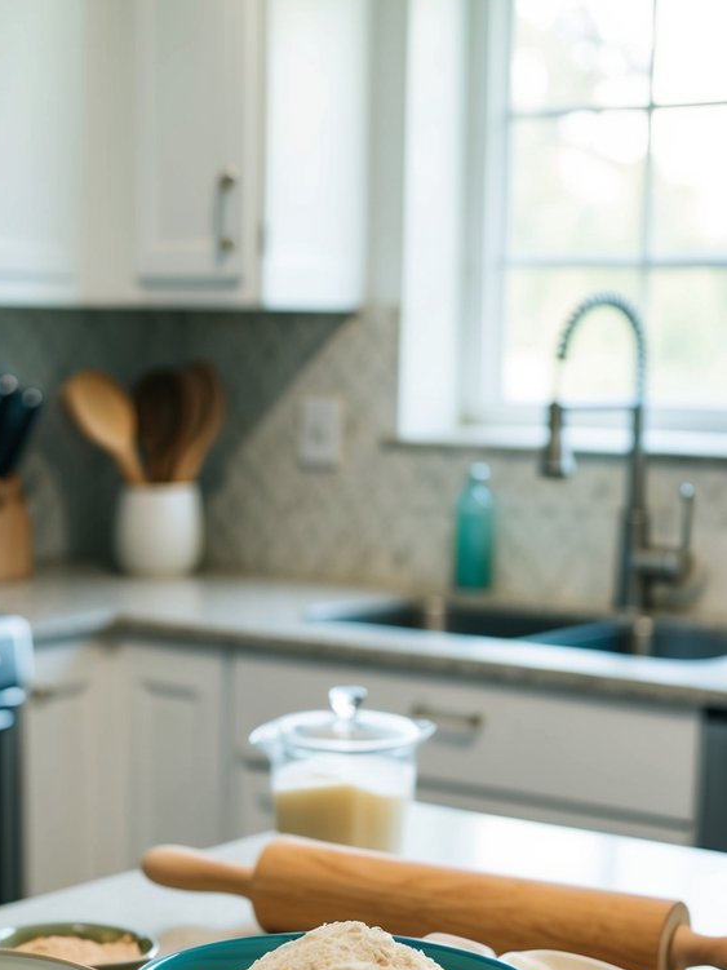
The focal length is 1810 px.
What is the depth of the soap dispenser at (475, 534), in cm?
347.7
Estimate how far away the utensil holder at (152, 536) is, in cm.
377.1
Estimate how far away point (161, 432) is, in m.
3.914
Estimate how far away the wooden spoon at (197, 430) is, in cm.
384.4
